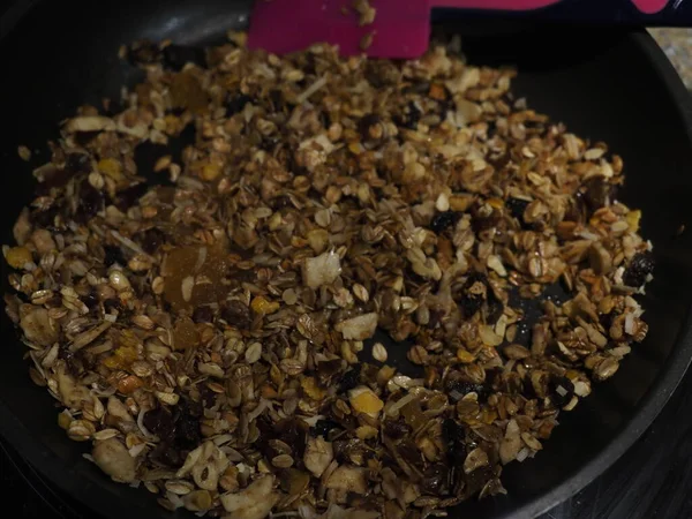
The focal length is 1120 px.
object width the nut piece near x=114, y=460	0.010 m.
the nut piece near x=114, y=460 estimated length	0.017 m.
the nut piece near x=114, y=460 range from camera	0.353 m.
